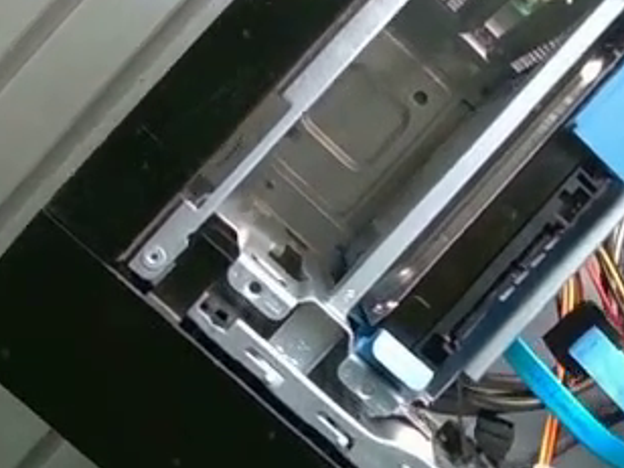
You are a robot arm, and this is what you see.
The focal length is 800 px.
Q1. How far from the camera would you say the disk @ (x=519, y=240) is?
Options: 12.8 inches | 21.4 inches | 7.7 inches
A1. 7.7 inches

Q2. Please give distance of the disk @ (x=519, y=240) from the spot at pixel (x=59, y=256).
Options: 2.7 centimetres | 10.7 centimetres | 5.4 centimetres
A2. 10.7 centimetres

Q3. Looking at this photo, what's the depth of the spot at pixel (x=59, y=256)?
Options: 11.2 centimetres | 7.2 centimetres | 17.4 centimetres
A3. 17.4 centimetres

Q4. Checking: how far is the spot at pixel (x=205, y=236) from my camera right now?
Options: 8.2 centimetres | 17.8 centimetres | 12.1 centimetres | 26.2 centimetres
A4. 17.8 centimetres

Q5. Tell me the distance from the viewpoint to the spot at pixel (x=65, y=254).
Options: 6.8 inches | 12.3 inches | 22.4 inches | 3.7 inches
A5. 6.8 inches

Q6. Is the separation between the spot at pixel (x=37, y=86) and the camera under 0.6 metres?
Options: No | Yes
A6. Yes

